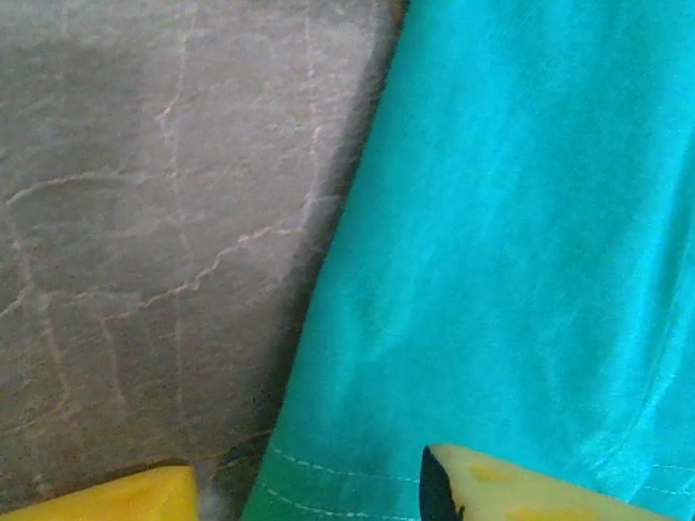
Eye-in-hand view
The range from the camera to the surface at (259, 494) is 4 in.
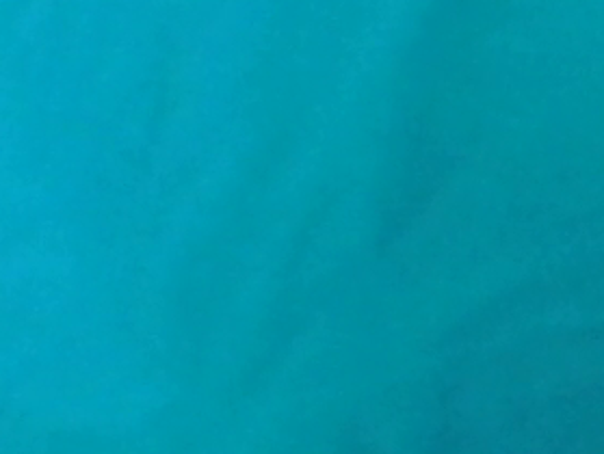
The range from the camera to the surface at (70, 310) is 8 in.
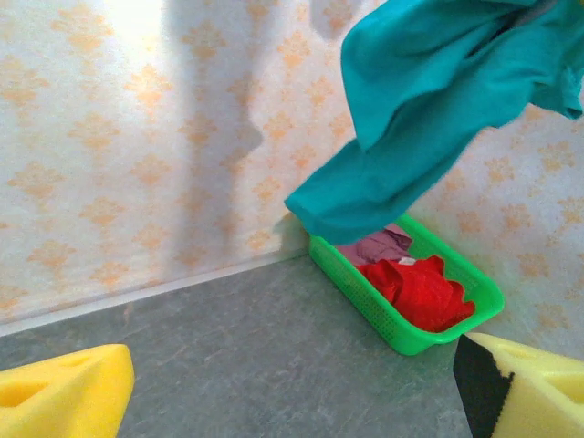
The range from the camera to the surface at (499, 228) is 27 in.
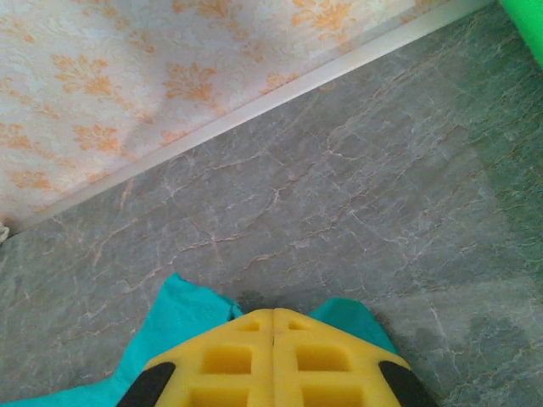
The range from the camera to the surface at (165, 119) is 14 in.
